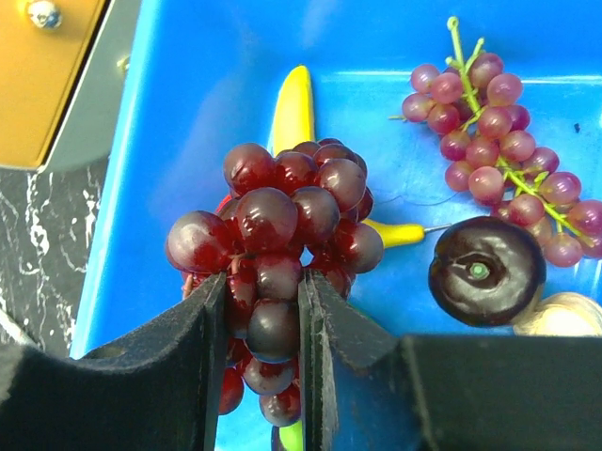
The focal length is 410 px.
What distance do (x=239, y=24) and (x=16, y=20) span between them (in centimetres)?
15.0

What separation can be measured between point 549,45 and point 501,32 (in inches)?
1.13

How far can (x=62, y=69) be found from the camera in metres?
0.303

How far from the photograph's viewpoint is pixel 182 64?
0.851 feet

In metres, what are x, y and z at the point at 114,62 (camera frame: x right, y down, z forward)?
(-0.154, -0.134, 0.329)

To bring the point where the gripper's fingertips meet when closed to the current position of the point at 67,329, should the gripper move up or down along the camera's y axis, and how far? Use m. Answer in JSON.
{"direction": "down", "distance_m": 0.093}

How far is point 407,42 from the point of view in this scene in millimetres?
271

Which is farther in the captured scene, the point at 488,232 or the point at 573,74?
the point at 573,74

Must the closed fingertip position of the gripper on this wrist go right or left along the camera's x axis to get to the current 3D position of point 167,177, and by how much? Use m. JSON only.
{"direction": "left", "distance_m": 0.074}

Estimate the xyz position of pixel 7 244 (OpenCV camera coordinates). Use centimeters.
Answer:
(-36.5, 2.4, 48.9)

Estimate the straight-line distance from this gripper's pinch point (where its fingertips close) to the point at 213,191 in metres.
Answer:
0.166

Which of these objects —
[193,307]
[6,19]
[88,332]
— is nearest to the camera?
[193,307]

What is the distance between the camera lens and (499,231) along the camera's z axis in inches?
8.47

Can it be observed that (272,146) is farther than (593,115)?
Yes

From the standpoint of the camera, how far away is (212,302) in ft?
0.345

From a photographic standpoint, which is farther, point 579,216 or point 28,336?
point 28,336

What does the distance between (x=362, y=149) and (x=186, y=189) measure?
13.2 centimetres

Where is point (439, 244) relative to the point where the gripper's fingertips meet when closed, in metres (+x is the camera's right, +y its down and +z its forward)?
(0.092, -0.008, 0.086)

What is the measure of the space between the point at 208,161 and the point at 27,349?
0.888 ft

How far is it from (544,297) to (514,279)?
6.0cm

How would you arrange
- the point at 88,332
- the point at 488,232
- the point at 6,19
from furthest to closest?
the point at 6,19 > the point at 88,332 > the point at 488,232

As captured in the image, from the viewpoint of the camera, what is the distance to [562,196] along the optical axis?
22.5 centimetres

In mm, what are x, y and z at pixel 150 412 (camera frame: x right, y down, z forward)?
(-19, 24, 51)

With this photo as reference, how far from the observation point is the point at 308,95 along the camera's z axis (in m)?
0.309

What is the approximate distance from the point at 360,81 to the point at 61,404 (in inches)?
12.34

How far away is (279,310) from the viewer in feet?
0.415

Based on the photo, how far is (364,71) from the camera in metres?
0.311
